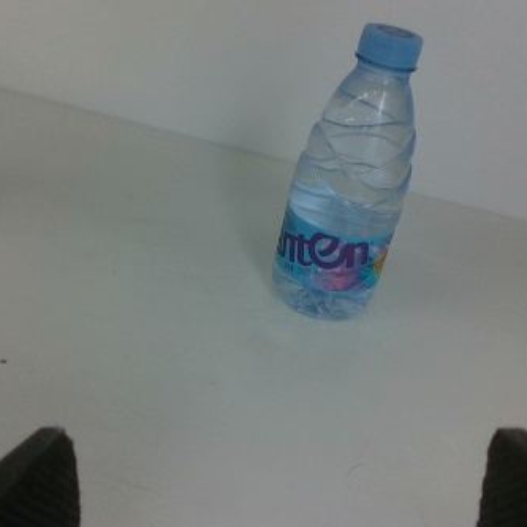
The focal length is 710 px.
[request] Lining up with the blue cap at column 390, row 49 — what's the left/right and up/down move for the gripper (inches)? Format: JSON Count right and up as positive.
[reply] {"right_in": 2.5, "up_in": 2.2}
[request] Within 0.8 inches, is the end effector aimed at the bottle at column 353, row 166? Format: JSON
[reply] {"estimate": false}
